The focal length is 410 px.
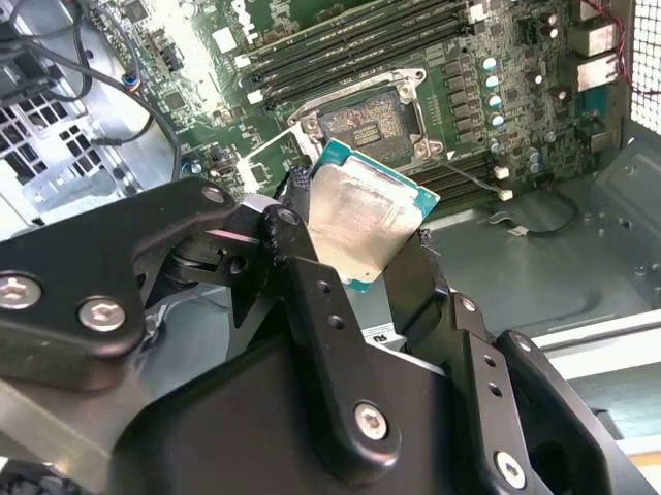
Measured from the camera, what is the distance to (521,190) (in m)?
0.330

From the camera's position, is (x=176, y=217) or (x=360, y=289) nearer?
(x=176, y=217)

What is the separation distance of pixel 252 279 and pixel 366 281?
0.064m

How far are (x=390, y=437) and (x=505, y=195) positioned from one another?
0.288m

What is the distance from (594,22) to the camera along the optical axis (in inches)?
9.52

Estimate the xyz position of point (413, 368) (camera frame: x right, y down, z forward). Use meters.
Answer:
(0.018, 0.027, 0.088)

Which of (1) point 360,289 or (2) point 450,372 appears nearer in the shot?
(2) point 450,372

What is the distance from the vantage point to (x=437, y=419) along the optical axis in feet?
0.256

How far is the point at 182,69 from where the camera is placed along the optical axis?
28.1 centimetres

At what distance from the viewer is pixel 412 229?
0.488 ft

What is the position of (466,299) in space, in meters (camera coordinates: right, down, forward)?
(0.041, 0.016, 0.122)

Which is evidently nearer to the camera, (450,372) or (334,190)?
(450,372)

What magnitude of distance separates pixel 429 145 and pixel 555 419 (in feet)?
0.798

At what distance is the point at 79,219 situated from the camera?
0.074 m

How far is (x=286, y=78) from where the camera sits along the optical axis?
0.922ft

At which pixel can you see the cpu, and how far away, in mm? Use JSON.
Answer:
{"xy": [356, 212], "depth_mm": 145}

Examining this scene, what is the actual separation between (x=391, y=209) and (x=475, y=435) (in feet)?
0.285

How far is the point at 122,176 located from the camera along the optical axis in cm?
34.1
